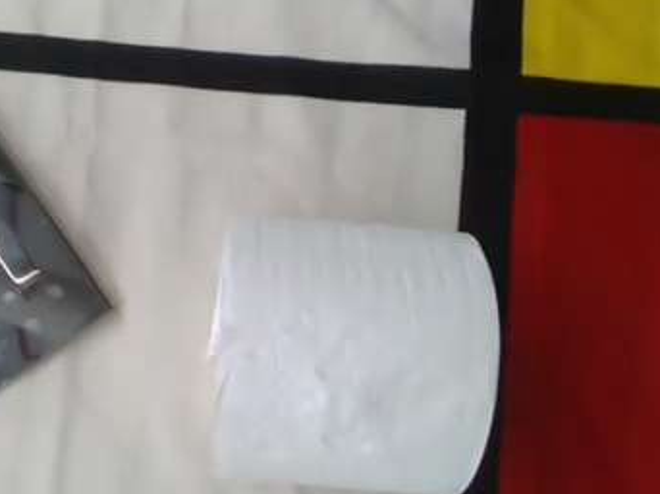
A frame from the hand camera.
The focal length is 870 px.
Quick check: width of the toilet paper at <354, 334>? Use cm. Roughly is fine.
~11 cm.
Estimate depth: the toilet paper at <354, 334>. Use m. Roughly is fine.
~0.33 m.
